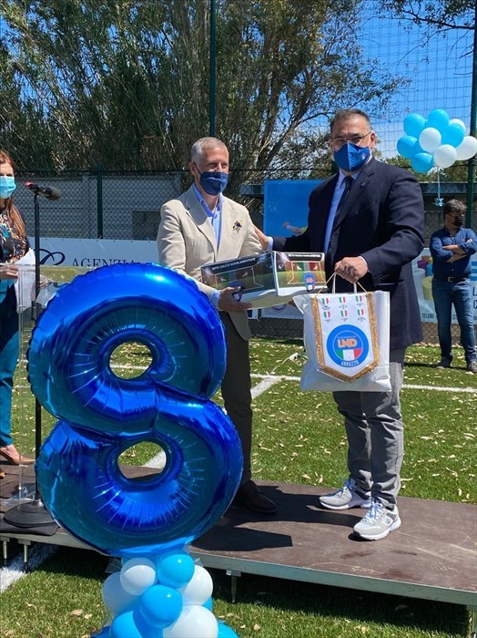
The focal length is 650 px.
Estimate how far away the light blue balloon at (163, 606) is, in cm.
183.4
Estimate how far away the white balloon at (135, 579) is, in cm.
189.2
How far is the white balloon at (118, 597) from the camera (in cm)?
196.2
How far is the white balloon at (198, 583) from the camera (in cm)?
195.8
